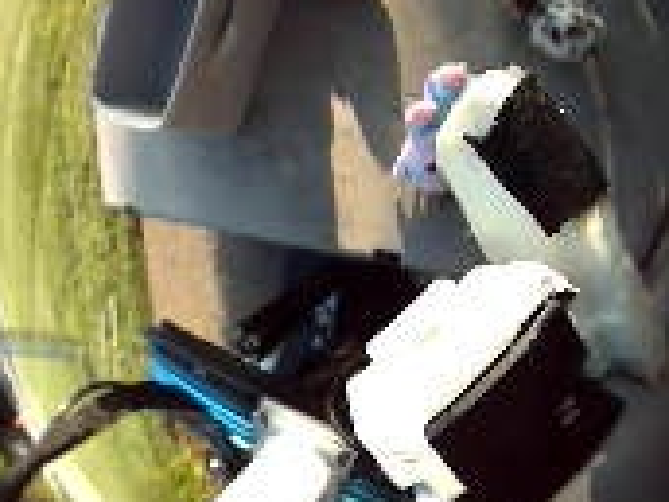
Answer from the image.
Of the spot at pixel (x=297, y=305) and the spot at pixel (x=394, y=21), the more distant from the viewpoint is the spot at pixel (x=297, y=305).
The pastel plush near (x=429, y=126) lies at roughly 325 mm from the camera.
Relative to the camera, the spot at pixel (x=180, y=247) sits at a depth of 1369 mm.
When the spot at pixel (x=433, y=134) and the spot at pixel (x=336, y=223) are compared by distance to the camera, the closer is the spot at pixel (x=433, y=134).
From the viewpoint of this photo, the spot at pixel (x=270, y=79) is 420 mm away.
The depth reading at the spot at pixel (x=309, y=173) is 449 mm.
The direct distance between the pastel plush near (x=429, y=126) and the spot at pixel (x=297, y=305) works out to 331 mm.
